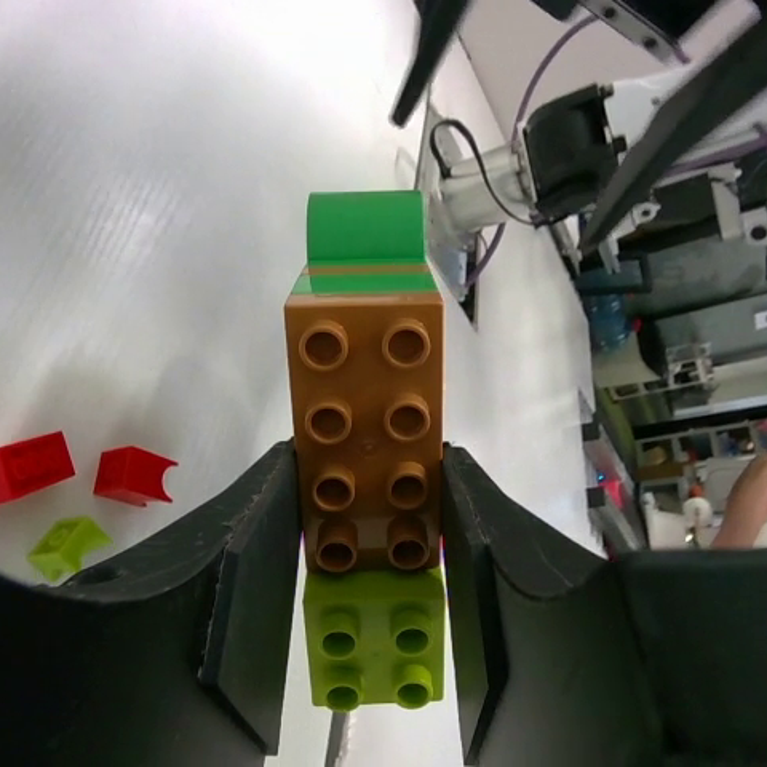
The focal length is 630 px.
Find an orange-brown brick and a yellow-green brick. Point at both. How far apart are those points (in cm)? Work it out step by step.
Orange-brown brick: at (363, 416), depth ≈ 13.0 cm
Yellow-green brick: at (373, 636), depth ≈ 14.1 cm
Gap in the image plane ≈ 5.0 cm
Depth gap = 14.1 − 13.0 = 1.1 cm
Distance = √(gap in the image plane² + depth gap²) = √(5.0² + 1.1²) = 5.1 cm
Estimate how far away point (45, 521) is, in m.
0.202
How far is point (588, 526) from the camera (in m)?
0.854
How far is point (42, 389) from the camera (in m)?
0.211
